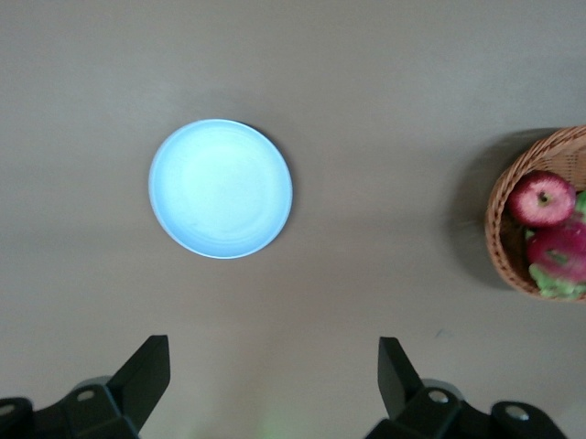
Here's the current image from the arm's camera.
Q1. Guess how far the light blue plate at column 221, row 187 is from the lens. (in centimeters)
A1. 51.9

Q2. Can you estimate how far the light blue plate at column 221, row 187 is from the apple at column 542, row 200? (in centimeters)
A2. 42.4

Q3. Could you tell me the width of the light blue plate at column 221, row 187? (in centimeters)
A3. 20.3

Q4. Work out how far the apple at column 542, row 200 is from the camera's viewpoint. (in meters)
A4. 0.436

